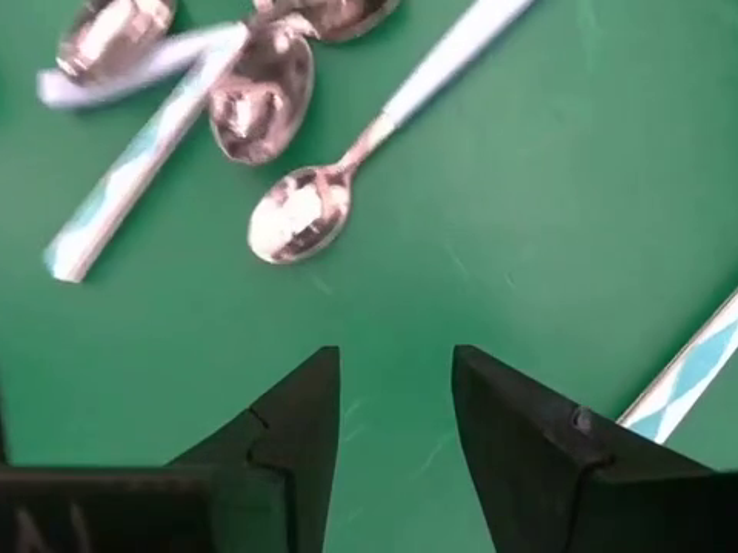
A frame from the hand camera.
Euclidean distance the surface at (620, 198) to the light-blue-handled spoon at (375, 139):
88 mm
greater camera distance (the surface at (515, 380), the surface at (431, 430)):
the surface at (431, 430)
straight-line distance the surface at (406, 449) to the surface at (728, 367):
111 mm
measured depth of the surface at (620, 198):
175 mm
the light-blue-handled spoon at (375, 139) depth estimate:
186 mm
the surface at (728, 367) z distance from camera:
168 mm
